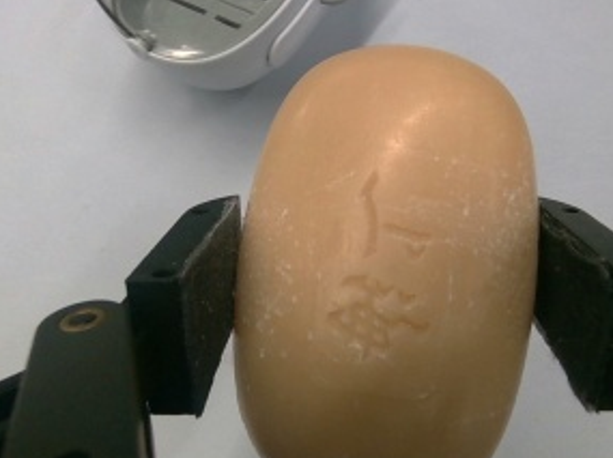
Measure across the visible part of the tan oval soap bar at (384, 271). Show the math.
Physical size ~ 5.6 cm
Edge pixels: (240, 265), (535, 279)
Apparent size = sqrt((535 - 240)**2 + (279 - 265)**2) = 295 px
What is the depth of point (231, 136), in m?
0.221
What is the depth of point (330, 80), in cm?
9.1
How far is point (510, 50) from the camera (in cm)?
22.1
